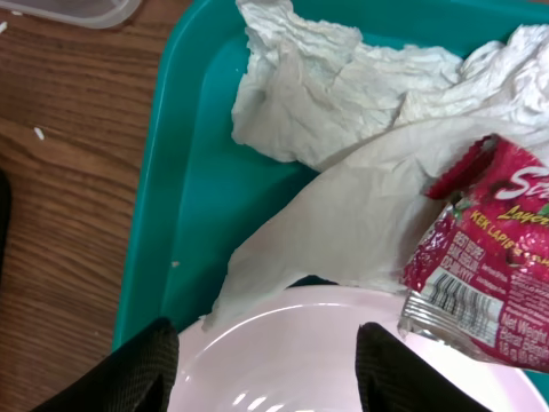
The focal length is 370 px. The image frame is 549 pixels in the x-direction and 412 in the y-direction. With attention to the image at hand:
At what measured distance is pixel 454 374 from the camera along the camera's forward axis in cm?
15.6

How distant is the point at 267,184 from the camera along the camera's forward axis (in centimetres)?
15.9

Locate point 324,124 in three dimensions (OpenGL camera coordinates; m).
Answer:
(0.018, 0.030, -0.136)

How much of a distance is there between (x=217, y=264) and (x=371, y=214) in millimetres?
73

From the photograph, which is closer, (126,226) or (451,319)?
(451,319)

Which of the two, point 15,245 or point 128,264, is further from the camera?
point 15,245

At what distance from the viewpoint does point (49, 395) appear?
180 millimetres

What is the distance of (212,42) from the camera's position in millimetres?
150

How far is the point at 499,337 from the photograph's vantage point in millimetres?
133

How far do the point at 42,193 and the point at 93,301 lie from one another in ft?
0.182

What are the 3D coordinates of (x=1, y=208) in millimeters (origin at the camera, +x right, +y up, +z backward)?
(-124, -1, -166)

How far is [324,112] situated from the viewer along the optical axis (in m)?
0.136

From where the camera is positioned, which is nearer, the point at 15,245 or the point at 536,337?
the point at 536,337

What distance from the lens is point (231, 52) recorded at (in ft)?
0.504

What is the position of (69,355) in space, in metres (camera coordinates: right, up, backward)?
(-0.100, -0.073, -0.177)

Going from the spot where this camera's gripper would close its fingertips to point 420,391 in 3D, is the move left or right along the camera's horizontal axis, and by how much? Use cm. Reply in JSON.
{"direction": "right", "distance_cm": 2.6}

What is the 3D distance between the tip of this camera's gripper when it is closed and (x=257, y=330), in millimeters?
66

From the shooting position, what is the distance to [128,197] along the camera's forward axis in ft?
0.549

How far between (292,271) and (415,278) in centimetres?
4.3

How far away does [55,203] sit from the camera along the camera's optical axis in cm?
17.0

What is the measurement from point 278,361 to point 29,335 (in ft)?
0.403

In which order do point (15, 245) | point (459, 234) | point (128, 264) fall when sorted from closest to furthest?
point (459, 234)
point (128, 264)
point (15, 245)

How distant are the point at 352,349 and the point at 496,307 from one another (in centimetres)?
5.8

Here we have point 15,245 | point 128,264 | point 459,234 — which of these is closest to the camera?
point 459,234

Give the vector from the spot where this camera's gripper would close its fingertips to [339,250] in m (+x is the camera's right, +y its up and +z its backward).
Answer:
(0.024, 0.019, -0.030)

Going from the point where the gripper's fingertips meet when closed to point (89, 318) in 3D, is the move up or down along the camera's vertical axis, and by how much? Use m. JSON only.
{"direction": "down", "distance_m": 0.020}

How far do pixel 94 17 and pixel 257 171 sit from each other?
0.096m
